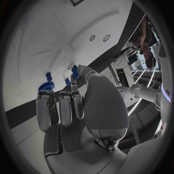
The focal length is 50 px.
<question>Give me the depth of the blue gear at [46, 86]. I need it in centimetres. Answer in JSON.</question>
<answer>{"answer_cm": 12.6}</answer>
<question>How far is the blue knob at [48, 75] from me, looking through this camera? I need it in centimetres. Answer in JSON.</question>
<answer>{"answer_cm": 10.4}</answer>
<question>How far is the spot at [123, 43] to the spot at [103, 36]? I need it in centimetres. Answer in JSON.</question>
<answer>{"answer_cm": 27.1}</answer>
<question>Does the spot at [53, 63] sit beyond the 20 cm mark from the camera? Answer in JSON.</question>
<answer>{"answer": false}</answer>
<question>Given 40 cm, is the spot at [110, 62] nearer the camera than that? Answer in JSON.</question>
<answer>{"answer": false}</answer>
<question>I want to know how far the spot at [123, 43] is from the camera. I need it in centimetres. Answer in JSON.</question>
<answer>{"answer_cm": 21.7}</answer>
<question>Work out how far the spot at [103, 36] is from the camera's viewpoint. I need it in centimetres. Answer in JSON.</question>
<answer>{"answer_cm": 9.0}</answer>
